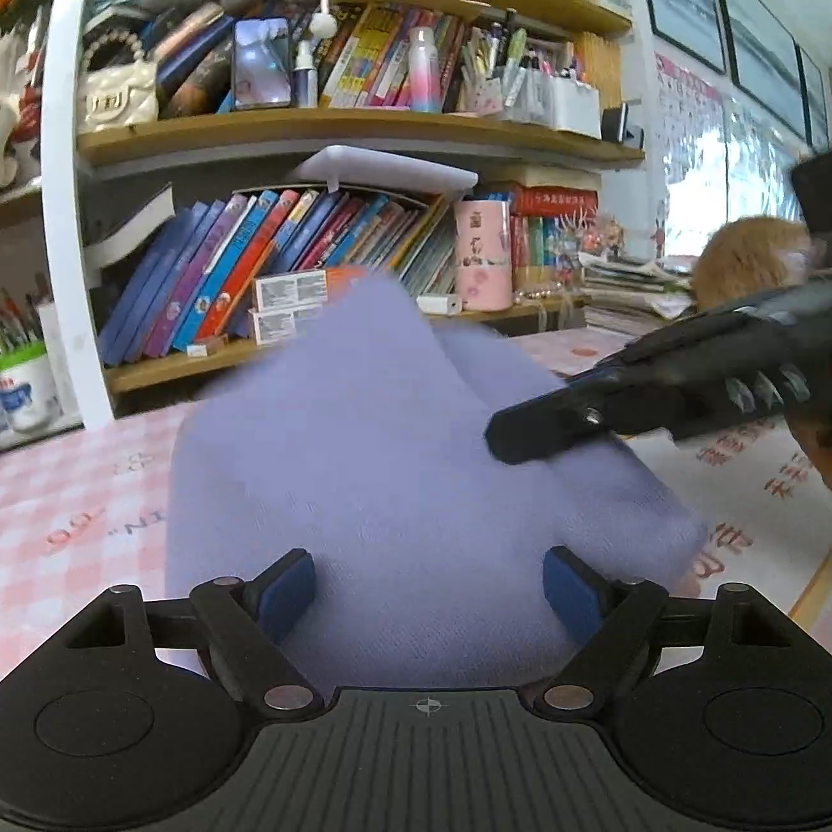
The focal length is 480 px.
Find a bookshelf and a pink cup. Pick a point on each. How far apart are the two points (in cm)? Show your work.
Bookshelf: at (365, 130), depth ≈ 54.1 cm
Pink cup: at (481, 263), depth ≈ 63.7 cm
Gap in the image plane ≈ 23.1 cm
Depth gap = 63.7 - 54.1 = 9.6 cm
Straight-line distance = √(gap in the image plane² + depth gap²) = √(23.1² + 9.6²) = 25.0 cm
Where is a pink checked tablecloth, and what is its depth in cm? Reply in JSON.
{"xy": [33, 512], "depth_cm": 28.3}
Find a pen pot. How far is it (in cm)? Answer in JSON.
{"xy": [24, 391], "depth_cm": 42.3}
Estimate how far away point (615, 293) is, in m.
0.66
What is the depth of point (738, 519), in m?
0.25
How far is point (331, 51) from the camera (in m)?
0.48
